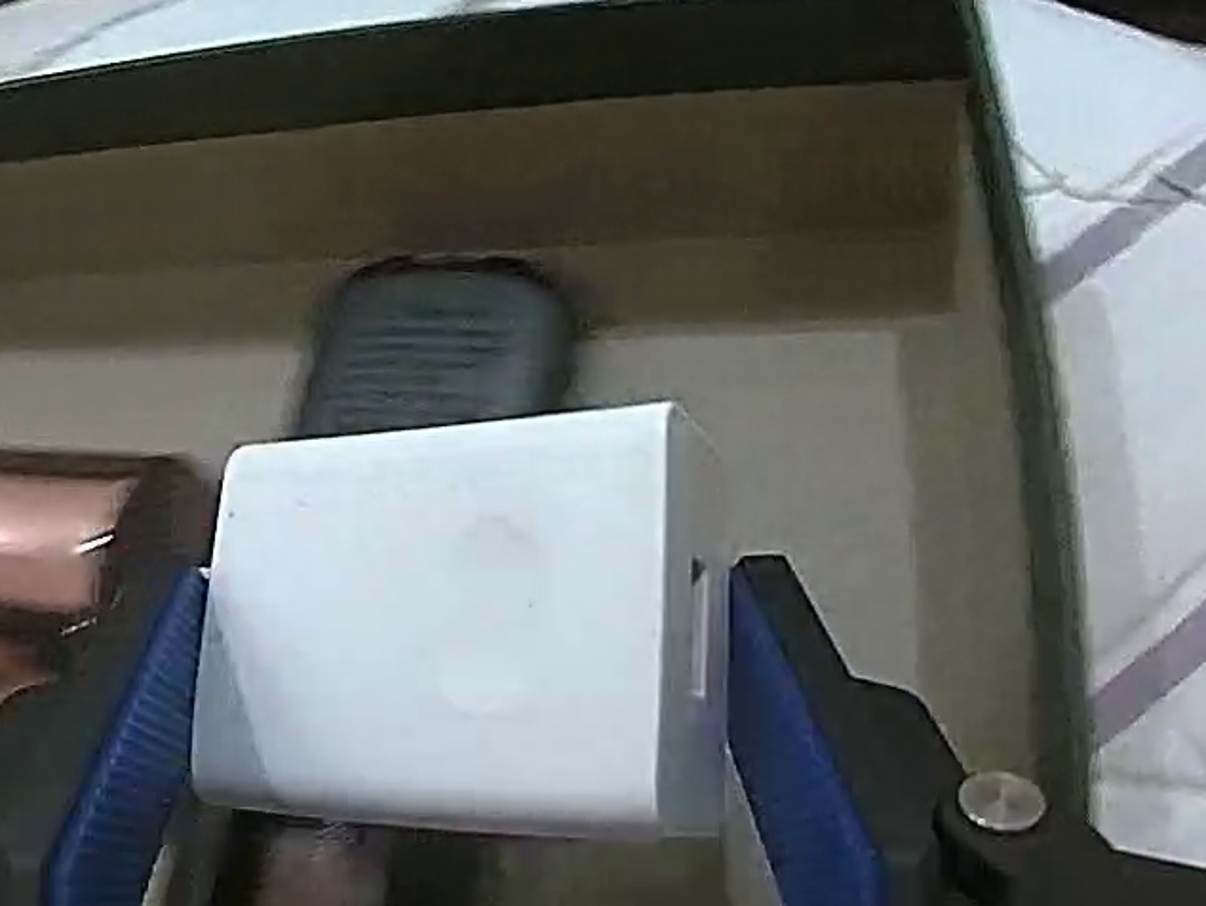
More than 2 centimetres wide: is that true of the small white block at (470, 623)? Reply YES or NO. YES
